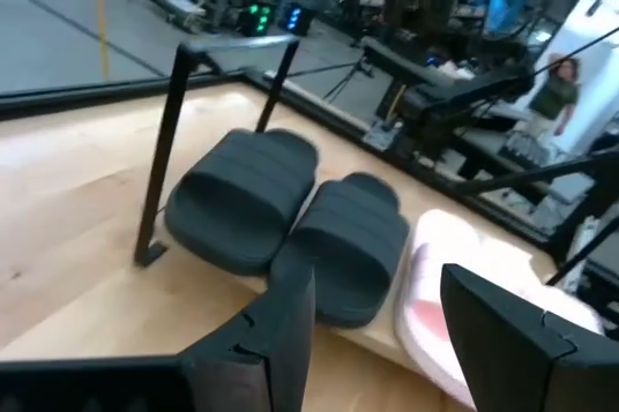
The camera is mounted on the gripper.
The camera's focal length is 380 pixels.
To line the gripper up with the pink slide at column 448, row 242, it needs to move 94 millimeters right.
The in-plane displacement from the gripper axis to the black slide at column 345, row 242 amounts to 10 millimeters left and 64 millimeters down.
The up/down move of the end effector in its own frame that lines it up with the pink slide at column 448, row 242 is 105 millimeters down.
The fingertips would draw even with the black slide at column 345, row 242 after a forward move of 163 millimeters.
